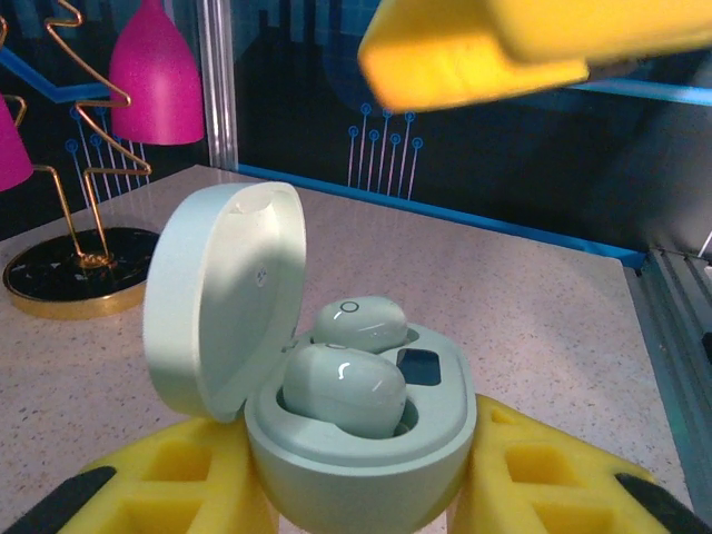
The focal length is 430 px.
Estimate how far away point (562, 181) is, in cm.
62.7
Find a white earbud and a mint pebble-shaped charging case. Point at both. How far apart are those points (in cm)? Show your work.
White earbud: at (349, 388), depth ≈ 6.5 cm
Mint pebble-shaped charging case: at (226, 275), depth ≈ 7.8 cm
Gap in the image plane ≈ 2.8 cm
Depth gap = 7.8 - 6.5 = 1.3 cm
Distance = √(gap in the image plane² + depth gap²) = √(2.8² + 1.3²) = 3.1 cm
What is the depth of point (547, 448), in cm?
6.7
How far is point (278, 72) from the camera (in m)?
0.721
